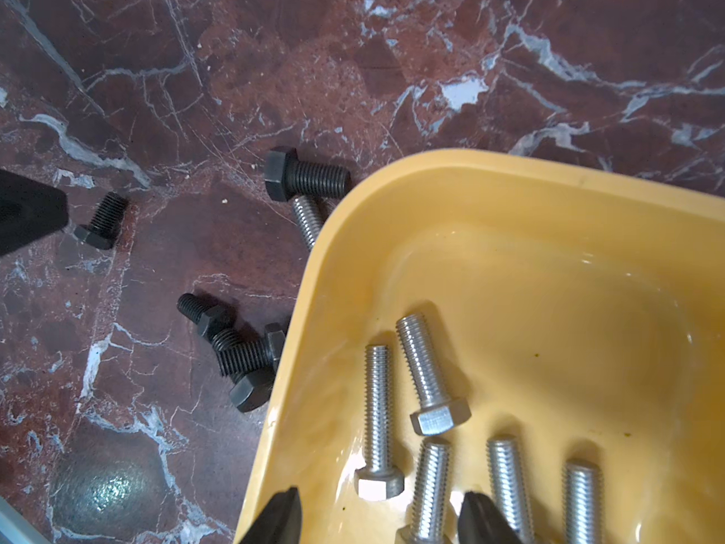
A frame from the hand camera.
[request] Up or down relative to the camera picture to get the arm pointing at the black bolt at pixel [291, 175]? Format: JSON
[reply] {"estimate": "up"}
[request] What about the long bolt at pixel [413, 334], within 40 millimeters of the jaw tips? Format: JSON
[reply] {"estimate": false}
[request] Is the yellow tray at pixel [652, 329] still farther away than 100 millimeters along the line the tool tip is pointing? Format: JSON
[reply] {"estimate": false}
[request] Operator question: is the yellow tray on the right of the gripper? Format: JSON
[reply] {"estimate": true}
